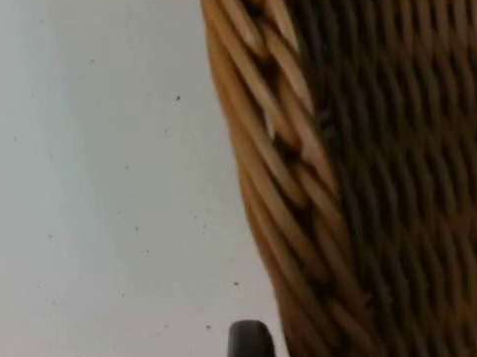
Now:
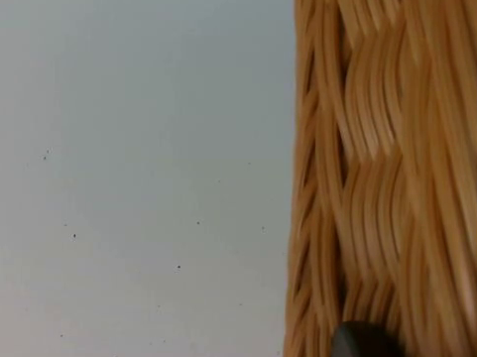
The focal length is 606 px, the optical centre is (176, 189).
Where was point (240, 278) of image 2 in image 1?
[84, 18]
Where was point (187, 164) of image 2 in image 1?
out of view
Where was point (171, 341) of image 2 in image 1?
out of view
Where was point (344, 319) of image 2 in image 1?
on the gripper
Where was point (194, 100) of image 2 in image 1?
out of view
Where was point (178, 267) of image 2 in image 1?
out of view
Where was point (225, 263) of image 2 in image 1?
out of view
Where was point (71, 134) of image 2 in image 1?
out of view
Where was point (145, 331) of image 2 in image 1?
out of view
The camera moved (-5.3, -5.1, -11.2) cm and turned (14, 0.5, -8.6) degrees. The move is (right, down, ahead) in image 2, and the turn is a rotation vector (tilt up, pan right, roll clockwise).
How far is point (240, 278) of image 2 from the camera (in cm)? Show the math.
In image 1: (84, 18)
Lens distortion: small
Corrected for the turn = (84, 18) rotated by (-14, -0.5, 8.6) degrees = (97, 158)
Disparity in x = 97 − 240 = -143 px
Pixels from centre = 97 − 176 = -79 px
Depth = (focal length × move right − pixels from centre × move ahead) / disparity = (606 × (-5.3) − (-79) × (-11.2)) / (-143) = (-3211.8 − 884.8) / (-143) = -4096.6 / (-143) = 28.6 cm
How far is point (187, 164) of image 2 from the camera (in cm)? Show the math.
In image 1: out of view, so can't triangulate
Depth ≈ 29.6 cm
